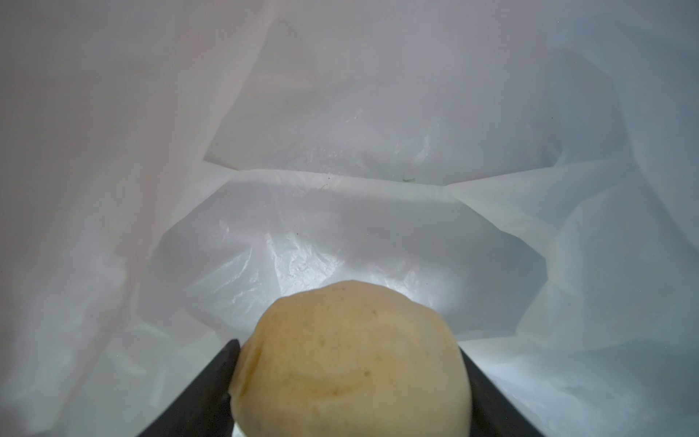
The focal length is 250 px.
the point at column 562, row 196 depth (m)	0.192
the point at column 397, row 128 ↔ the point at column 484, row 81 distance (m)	0.079
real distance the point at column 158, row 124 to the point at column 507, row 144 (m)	0.307
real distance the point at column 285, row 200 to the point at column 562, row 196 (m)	0.223
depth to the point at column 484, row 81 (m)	0.202
